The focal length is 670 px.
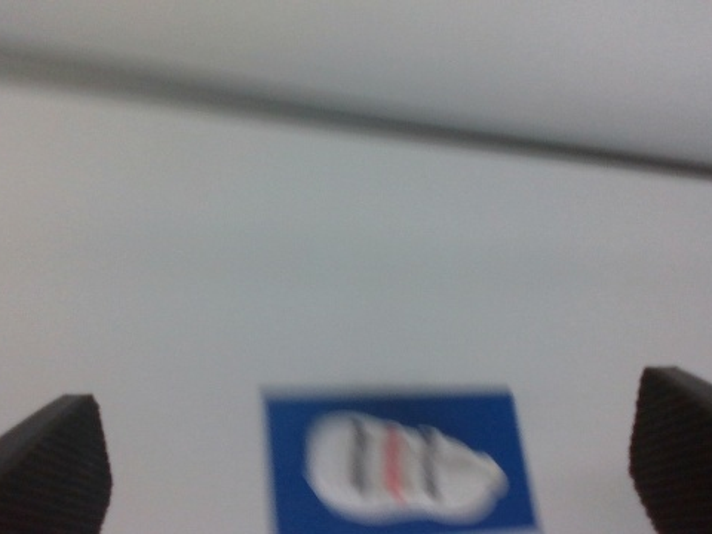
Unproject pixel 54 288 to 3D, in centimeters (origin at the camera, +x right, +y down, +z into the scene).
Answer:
(-20.9, 1.5, 46.4)

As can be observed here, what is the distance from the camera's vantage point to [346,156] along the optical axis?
58.6cm

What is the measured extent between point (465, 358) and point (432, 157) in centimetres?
18.7

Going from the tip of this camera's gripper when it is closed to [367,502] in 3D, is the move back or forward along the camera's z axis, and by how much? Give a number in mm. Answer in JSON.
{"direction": "forward", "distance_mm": 339}

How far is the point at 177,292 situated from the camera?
19.30 inches

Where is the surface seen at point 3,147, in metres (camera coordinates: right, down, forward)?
(-0.259, -0.088, 0.493)

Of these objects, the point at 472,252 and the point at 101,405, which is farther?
the point at 472,252

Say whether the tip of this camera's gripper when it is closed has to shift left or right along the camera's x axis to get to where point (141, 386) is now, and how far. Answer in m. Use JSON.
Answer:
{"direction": "left", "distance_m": 0.148}

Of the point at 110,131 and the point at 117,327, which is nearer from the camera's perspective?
the point at 117,327

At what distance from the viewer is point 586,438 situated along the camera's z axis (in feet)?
1.799

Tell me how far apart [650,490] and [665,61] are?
1.941ft

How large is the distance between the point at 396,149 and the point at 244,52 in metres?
0.155

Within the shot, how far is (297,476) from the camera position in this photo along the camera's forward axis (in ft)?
1.502

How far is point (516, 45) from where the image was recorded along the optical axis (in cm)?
57.9

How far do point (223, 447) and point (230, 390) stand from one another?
0.129ft

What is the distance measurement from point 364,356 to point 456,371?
77 millimetres

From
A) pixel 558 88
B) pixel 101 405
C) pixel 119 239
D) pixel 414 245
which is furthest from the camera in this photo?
pixel 558 88

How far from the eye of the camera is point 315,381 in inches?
19.51

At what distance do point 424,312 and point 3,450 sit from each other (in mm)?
468

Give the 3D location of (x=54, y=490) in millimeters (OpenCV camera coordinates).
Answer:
(-45, 33, 100)

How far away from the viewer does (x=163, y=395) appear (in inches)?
17.99

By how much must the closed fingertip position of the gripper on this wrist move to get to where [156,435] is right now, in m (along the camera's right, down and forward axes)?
(-0.135, 0.083, 0.326)

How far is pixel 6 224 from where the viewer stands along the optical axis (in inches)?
18.57

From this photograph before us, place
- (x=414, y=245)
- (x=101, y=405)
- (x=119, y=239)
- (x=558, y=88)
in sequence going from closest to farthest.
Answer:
(x=101, y=405) < (x=119, y=239) < (x=414, y=245) < (x=558, y=88)

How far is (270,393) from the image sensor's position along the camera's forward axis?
1.575 feet

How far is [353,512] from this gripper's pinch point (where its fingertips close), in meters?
0.362

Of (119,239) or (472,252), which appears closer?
(119,239)
